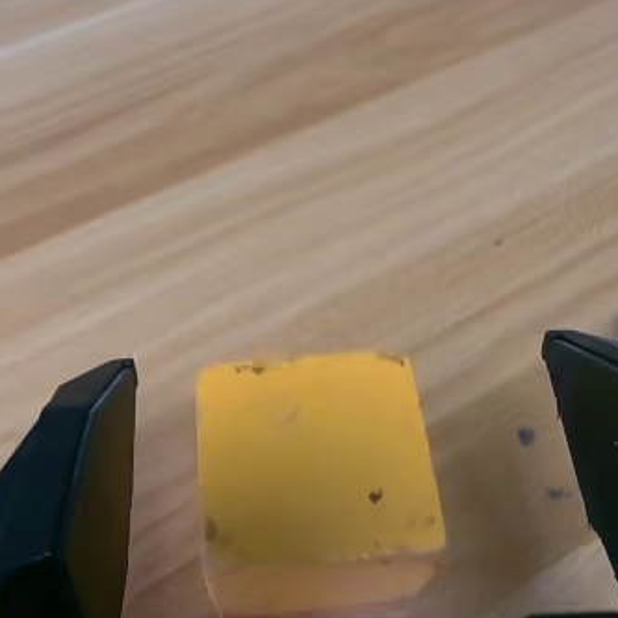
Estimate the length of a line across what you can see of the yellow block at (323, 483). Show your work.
Physical span ≈ 3.8 cm
Endpoints: (202, 493), (435, 474)
Span in pixels = √((435 − 202)² + (493 − 474)²) = 234 px
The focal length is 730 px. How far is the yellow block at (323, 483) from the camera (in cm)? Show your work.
Distance = focal length × physical span ÷ span in pixels = 730 × 3.8 ÷ 234 = 11.9 cm
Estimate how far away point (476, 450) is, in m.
0.164
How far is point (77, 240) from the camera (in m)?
0.200
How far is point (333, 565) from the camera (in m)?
0.115
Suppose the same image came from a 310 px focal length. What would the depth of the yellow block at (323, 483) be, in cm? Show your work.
Distance = focal length × physical span ÷ span in pixels = 310 × 3.8 ÷ 234 = 5.0 cm
